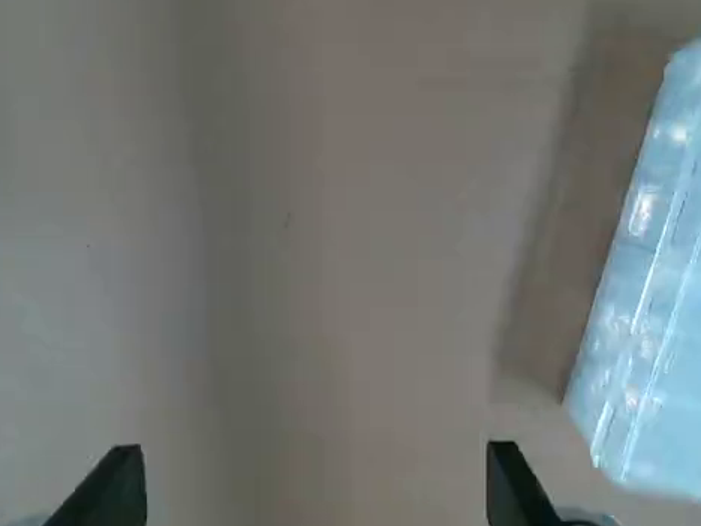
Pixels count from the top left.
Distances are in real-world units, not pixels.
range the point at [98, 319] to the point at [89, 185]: 13.1 cm
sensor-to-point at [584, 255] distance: 53.6 cm
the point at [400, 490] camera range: 58.5 cm
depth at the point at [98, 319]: 56.7 cm
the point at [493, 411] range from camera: 56.7 cm
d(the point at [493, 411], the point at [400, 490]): 12.3 cm
